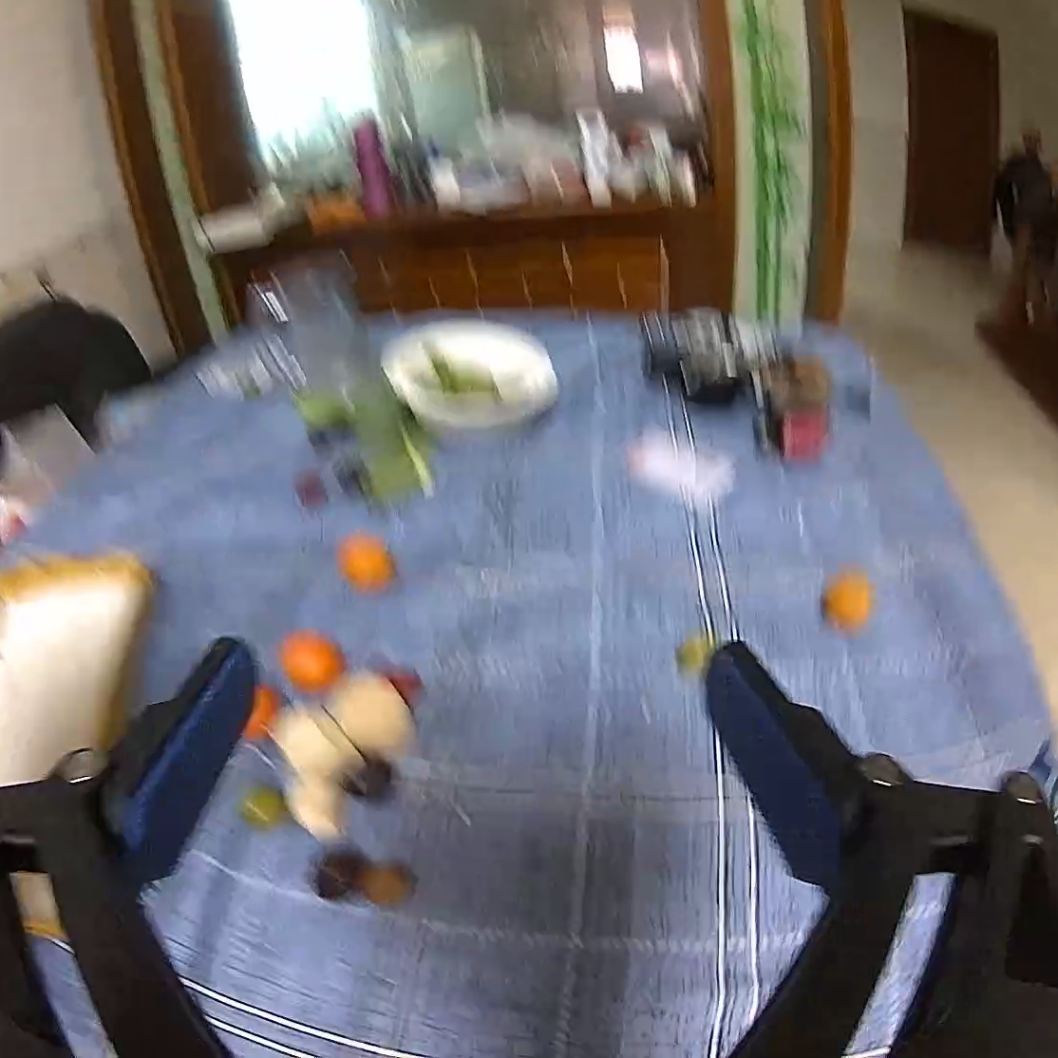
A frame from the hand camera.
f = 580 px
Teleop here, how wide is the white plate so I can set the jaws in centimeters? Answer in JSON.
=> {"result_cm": 15.0}
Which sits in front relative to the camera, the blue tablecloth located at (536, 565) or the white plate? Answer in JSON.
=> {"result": "blue tablecloth"}
